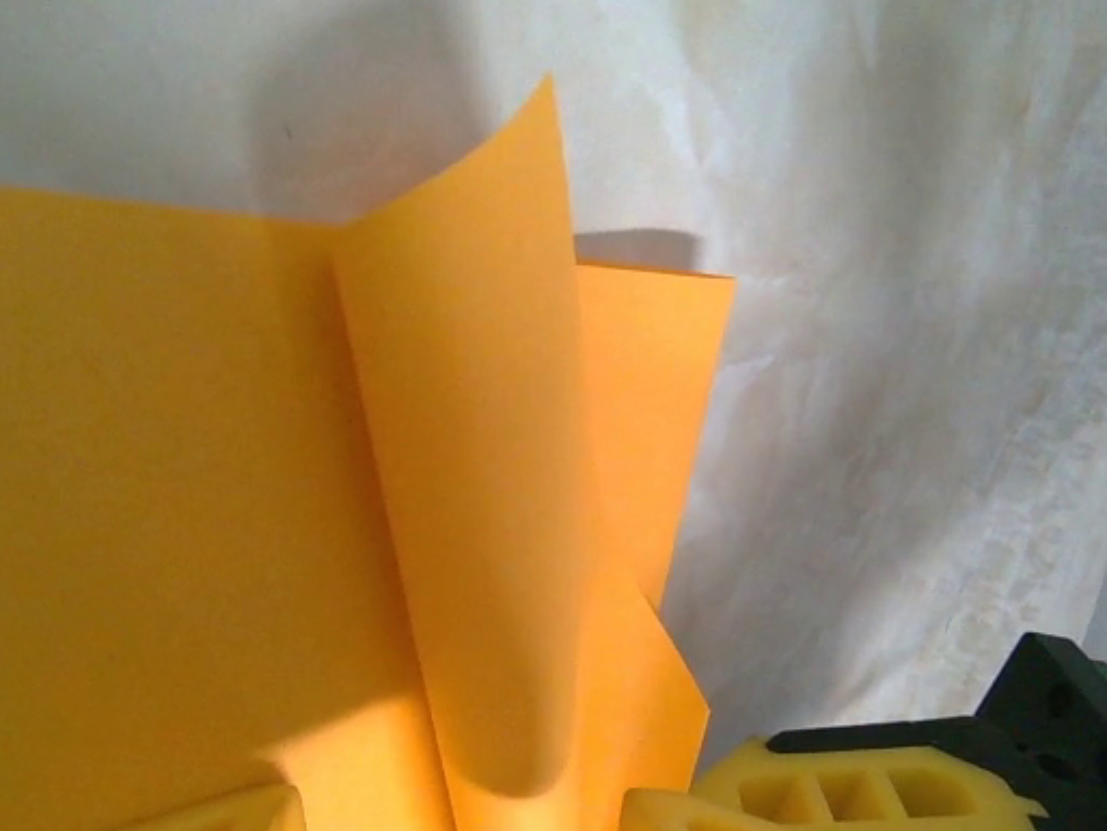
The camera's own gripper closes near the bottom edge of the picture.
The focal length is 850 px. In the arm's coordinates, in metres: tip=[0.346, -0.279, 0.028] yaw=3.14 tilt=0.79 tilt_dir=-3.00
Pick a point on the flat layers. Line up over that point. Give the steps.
Flat layers: at (141, 488)
Where the gripper would land: (434, 811)
Offset right in the picture ≈ -0.025 m
Offset up in the picture ≈ 0.043 m
Picture right, in the arm's axes = (cos(yaw), sin(yaw)) = (cos(3.14), sin(3.14)) = (-1.000, 0.002)
Picture up, in the arm's axes = (-sin(yaw), cos(yaw)) = (-0.002, -1.000)
Move = offset right · picture right + offset up · picture up = -0.025 · (-1.000, 0.002) + 0.043 · (-0.002, -1.000) = (0.025, -0.043) m
Goal = tip + move = (0.346, -0.279) + (0.025, -0.043) = (0.371, -0.322) m
Length of the move = √(0.025² + (-0.043)²) = 0.050 m
Lined up to begin with (within 0.02 m)? 0.050 ≥ 0.02, so no
